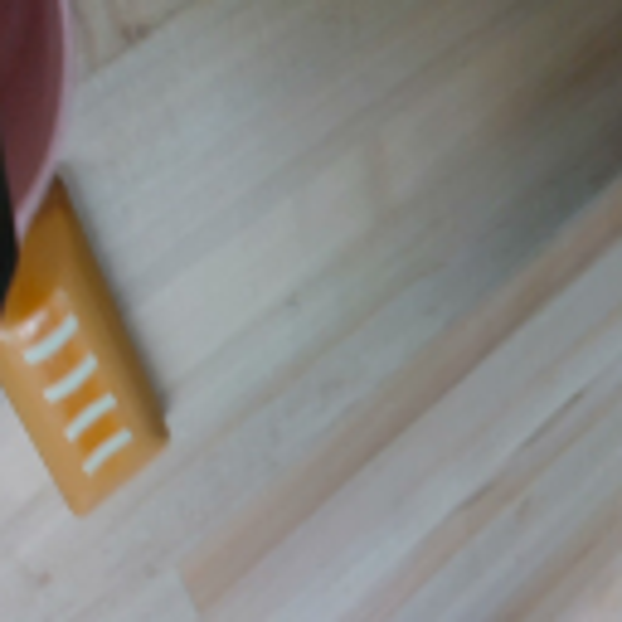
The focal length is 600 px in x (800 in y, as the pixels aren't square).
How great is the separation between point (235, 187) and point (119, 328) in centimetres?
7.0

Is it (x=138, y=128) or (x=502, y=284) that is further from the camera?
(x=502, y=284)

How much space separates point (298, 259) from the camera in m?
0.301

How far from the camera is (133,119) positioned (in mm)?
246

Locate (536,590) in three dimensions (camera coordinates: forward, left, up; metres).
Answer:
(0.501, -0.186, -0.174)

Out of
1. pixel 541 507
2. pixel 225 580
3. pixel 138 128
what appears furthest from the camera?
pixel 541 507

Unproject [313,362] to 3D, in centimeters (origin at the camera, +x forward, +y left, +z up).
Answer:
(32.5, -0.1, -2.1)

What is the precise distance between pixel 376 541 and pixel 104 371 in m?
0.214

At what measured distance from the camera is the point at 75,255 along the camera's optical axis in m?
0.235

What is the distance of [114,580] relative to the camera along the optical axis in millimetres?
310

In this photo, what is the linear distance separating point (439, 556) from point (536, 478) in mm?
89

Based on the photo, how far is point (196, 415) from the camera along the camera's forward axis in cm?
30.2

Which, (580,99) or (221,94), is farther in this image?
(580,99)

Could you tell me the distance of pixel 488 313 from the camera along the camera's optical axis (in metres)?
0.374

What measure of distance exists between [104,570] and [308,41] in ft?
0.715

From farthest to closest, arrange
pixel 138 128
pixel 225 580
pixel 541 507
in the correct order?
pixel 541 507 > pixel 225 580 > pixel 138 128

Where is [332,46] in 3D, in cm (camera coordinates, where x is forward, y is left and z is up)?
(27.4, -1.0, 9.0)

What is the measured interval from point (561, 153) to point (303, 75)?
17.5 cm

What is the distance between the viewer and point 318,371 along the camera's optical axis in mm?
328

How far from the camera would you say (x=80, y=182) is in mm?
244

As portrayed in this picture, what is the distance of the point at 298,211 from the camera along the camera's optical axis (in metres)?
0.292

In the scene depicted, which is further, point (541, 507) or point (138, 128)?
point (541, 507)

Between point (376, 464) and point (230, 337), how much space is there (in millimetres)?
125
